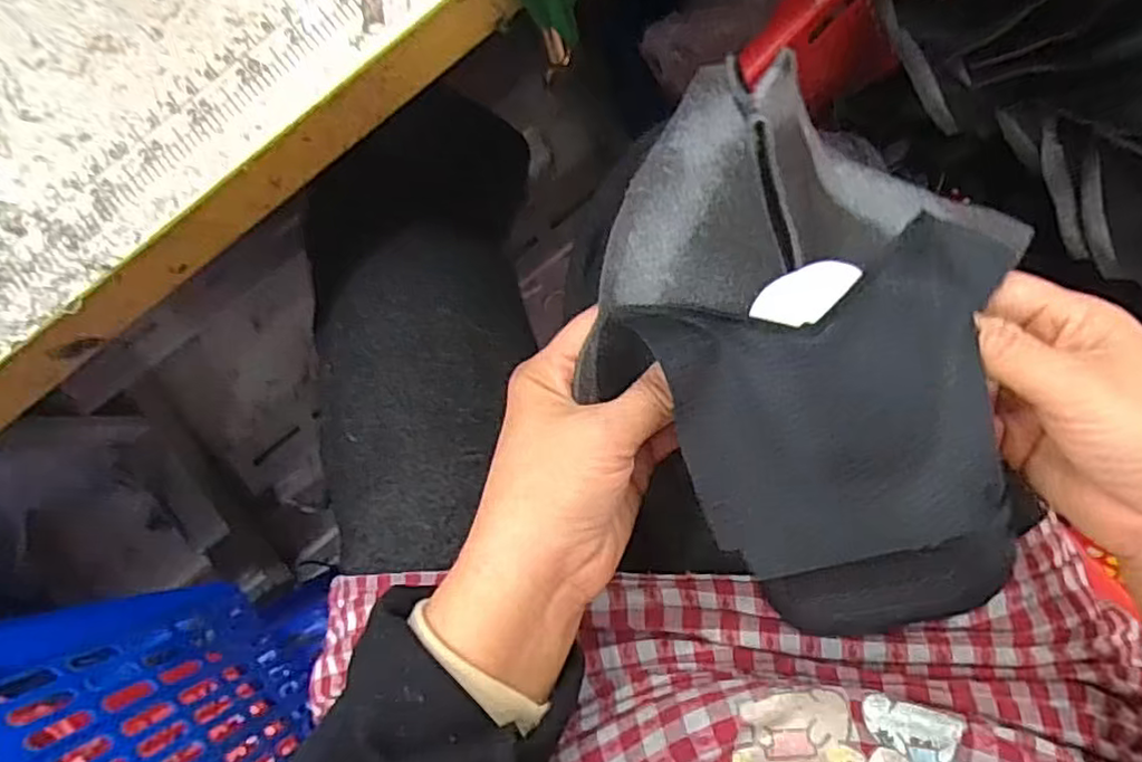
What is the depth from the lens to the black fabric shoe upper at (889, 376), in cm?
27.1
